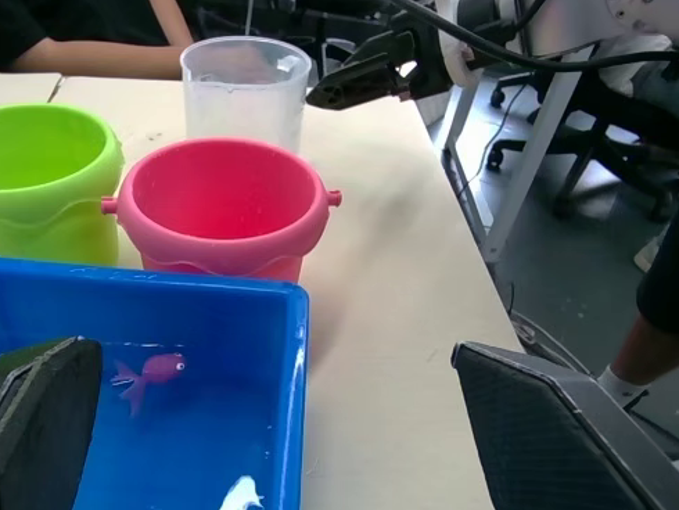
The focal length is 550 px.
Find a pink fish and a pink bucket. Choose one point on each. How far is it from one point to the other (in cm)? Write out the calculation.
Pink fish: pixel (161, 369), depth ≈ 30.7 cm
Pink bucket: pixel (189, 198), depth ≈ 35.1 cm
Difference across the image ≈ 10.7 cm
Depth difference = 35.1 - 30.7 = 4.4 cm
Distance = √(difference across the image² + depth difference²) = √(10.7² + 4.4²) = 11.6 cm
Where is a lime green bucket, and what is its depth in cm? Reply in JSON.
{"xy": [25, 198], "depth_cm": 29.7}
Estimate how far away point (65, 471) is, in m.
0.078
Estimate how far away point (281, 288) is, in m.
0.273
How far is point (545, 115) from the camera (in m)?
1.143
